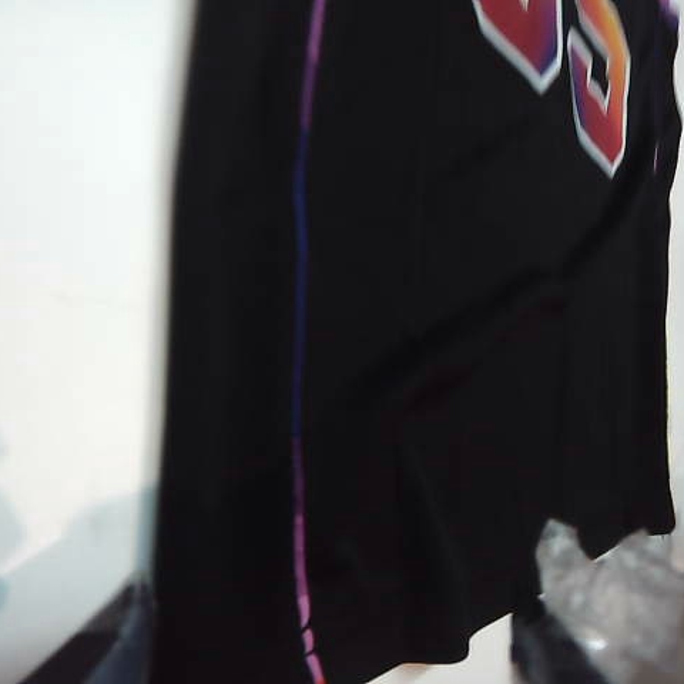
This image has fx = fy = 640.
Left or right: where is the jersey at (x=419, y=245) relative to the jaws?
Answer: Should be right.
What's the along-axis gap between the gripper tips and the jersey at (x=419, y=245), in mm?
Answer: I'd say 144 mm.
